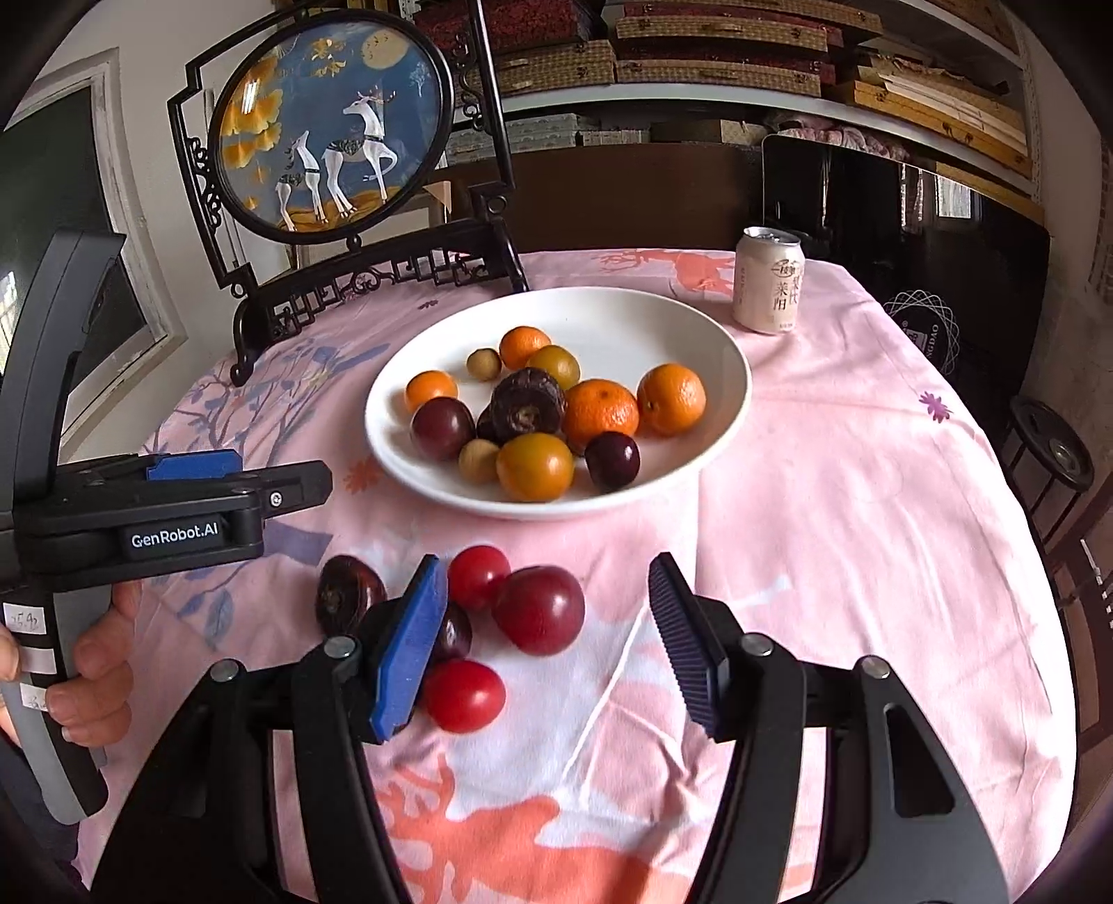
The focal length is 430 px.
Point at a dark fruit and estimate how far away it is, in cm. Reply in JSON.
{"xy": [442, 425], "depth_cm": 23.5}
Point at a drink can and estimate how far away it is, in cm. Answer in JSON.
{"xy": [771, 255], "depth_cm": 29.9}
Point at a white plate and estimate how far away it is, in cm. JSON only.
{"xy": [620, 334], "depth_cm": 34.7}
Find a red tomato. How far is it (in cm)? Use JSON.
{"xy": [461, 695], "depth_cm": 13.7}
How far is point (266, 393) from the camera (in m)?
0.392
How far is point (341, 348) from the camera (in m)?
0.423
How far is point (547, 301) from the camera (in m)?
0.368
